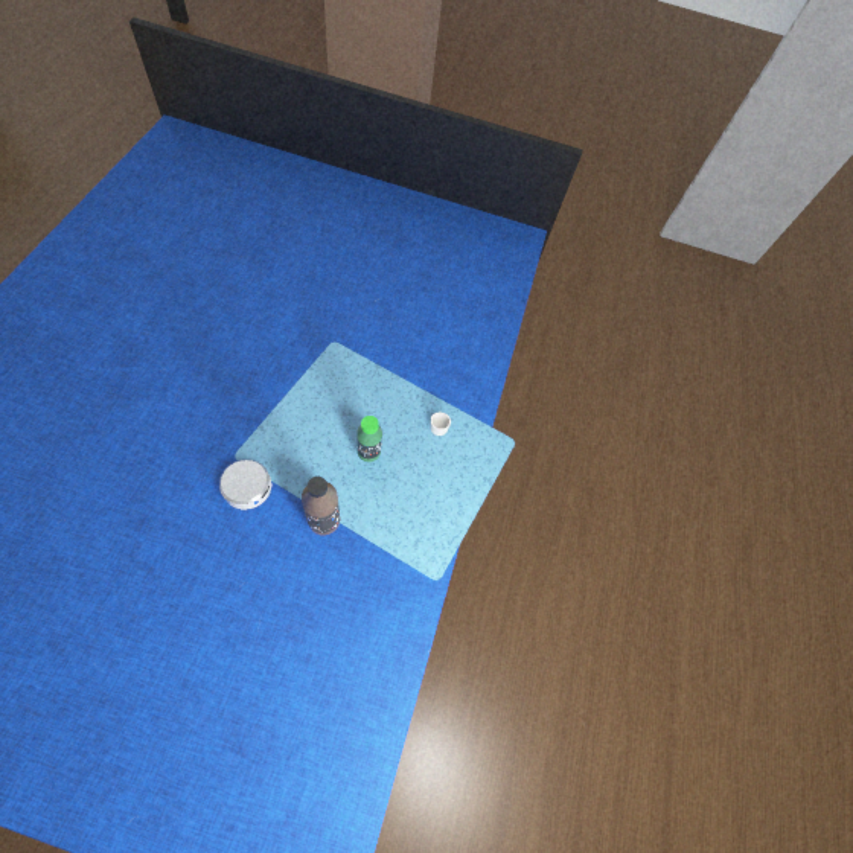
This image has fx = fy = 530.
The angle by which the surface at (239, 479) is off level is 0 degrees.
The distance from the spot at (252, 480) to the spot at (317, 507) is 6.9 inches.
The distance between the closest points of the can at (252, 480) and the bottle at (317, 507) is 3.2 inches.
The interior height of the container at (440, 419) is 1.0 inches.
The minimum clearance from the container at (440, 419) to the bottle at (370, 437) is 4.2 inches.
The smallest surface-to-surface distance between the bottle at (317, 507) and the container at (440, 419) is 9.4 inches.
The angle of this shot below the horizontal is 61 degrees.
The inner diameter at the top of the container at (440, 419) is 1.4 inches.
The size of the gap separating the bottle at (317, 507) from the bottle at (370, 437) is 4.1 inches.
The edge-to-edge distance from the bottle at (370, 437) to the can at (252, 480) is 6.5 inches.
